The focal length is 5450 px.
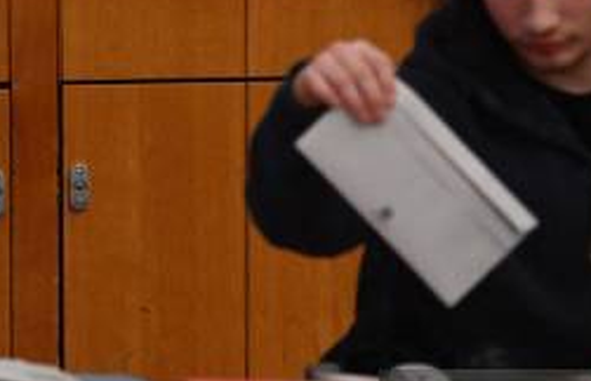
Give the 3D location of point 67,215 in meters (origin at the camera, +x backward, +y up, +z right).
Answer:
(-9.20, -0.04, -0.39)

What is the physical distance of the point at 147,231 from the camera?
364 inches

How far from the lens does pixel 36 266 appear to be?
9.20m

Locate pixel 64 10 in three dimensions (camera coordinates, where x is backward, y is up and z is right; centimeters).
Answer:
(-908, 30, -38)

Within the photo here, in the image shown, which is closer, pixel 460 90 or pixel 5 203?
pixel 460 90

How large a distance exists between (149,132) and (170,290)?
0.90ft

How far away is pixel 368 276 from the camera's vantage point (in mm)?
5937

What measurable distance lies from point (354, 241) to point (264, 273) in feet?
11.3

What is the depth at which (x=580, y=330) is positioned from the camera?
5733 millimetres

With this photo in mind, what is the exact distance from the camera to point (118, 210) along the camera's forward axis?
9227mm

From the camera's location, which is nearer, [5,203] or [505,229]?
[505,229]

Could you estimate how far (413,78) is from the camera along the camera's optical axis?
19.4 feet

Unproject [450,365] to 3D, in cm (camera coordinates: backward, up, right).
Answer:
(-575, -19, 16)

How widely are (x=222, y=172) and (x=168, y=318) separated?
0.27 metres

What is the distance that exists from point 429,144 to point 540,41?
0.52 meters

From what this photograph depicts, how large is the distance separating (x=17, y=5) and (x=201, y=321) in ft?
2.14

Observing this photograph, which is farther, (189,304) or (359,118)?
(189,304)

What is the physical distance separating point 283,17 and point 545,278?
11.3 feet

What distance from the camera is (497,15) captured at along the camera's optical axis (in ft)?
18.8

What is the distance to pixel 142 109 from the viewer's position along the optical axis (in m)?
9.19

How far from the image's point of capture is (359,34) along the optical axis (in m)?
9.29
